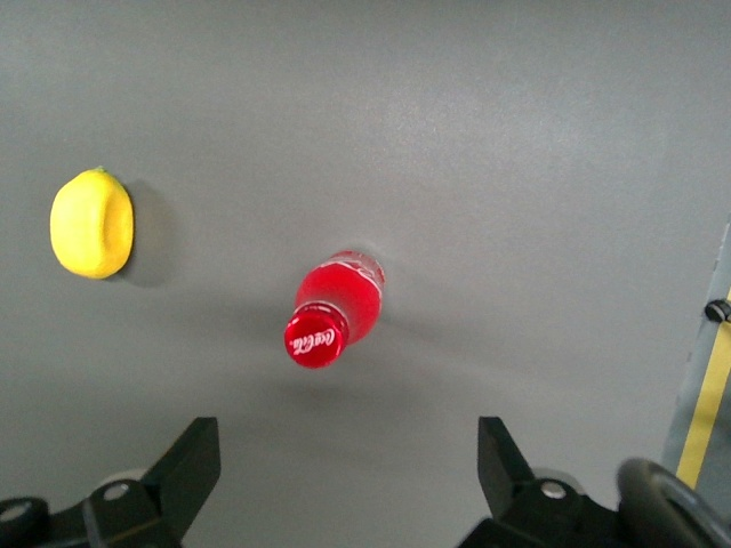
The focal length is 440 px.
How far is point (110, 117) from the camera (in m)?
0.36
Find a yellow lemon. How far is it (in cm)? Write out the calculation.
Location: (93, 222)
Endpoints: (91, 169), (91, 277)
Apparent size = 277 - 169 = 108 px
True size: about 8.3 cm
Distance = focal length * true size / apparent size = 440 * 8.3 / 108 = 33.8 cm
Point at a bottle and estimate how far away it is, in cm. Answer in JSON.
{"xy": [338, 297], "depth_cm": 21.3}
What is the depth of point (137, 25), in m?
0.34
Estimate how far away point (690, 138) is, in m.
0.33
